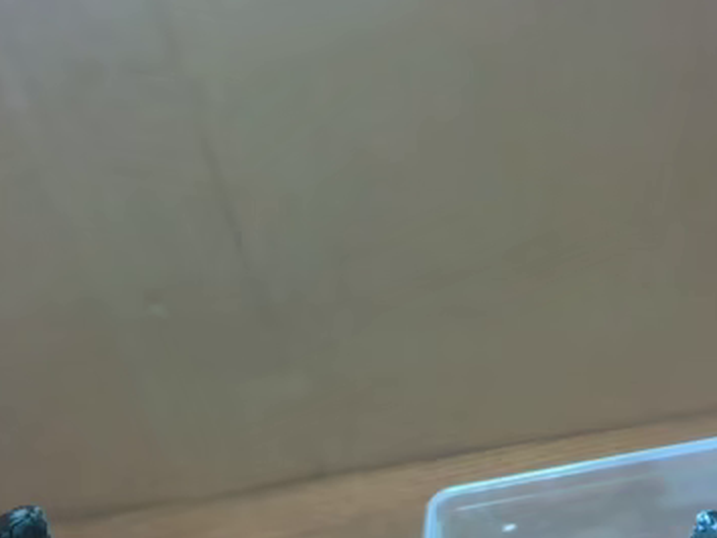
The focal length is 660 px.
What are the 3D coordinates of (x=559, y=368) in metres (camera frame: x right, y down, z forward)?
(0.188, 0.094, 0.611)

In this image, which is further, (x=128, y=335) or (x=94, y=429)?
(x=94, y=429)

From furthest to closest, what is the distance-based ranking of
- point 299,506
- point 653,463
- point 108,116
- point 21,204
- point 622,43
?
point 299,506 → point 21,204 → point 108,116 → point 622,43 → point 653,463

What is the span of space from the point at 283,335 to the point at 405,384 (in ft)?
0.42

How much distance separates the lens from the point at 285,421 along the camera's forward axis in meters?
0.67

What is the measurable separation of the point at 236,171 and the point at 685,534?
45.0cm

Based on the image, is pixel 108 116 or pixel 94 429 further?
pixel 94 429

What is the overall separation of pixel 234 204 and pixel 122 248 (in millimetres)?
118

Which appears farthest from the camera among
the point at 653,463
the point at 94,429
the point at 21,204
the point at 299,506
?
the point at 94,429

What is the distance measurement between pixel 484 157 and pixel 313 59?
15.9 centimetres

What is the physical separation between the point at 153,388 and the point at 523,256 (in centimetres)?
38.6

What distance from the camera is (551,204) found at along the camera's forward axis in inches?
21.93

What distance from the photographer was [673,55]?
0.51 m

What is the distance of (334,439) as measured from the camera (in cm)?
66.9

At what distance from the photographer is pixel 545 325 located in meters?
0.60

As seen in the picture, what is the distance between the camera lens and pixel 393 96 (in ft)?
1.76

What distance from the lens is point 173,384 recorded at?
2.165 ft

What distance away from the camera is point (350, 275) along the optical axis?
59.9 centimetres

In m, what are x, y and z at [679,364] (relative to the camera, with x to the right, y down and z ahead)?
(0.295, 0.088, 0.596)

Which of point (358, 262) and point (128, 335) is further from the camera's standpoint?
point (128, 335)

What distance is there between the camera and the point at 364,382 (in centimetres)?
64.1

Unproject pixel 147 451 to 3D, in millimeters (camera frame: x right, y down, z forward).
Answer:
(-225, 196, 695)

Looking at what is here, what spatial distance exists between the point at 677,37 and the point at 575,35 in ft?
0.25
